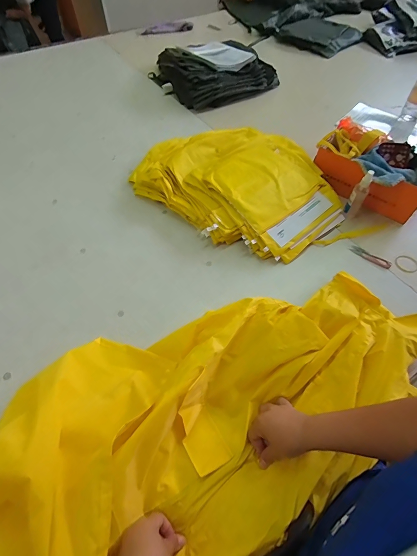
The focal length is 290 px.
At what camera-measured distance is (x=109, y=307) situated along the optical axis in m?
0.689

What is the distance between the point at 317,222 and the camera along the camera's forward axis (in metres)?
0.806

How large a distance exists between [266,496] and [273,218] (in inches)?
23.14

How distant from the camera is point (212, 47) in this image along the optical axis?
1350mm

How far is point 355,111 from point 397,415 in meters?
1.259

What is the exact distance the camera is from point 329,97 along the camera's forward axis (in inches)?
53.64

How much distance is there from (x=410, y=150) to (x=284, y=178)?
378 mm

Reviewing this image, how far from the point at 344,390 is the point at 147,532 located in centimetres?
38.4

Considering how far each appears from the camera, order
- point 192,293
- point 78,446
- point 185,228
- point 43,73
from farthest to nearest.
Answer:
1. point 43,73
2. point 185,228
3. point 192,293
4. point 78,446

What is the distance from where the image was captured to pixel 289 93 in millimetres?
1384

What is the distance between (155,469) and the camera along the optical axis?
0.469m

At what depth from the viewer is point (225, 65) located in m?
1.212

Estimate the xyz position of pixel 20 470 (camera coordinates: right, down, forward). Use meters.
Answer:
(-0.238, 0.244, 0.372)

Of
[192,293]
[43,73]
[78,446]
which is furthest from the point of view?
[43,73]

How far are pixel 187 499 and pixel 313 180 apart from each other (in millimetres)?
806

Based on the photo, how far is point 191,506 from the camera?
460 millimetres

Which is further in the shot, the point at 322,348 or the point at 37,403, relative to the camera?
the point at 322,348

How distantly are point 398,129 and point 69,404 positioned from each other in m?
1.497

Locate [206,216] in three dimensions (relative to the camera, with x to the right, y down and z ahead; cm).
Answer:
(-0.5, -16.1, 77.2)

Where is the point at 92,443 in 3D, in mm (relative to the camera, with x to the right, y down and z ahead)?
(-175, 250, 443)

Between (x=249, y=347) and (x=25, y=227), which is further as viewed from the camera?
(x=25, y=227)

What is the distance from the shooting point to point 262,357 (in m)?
0.544
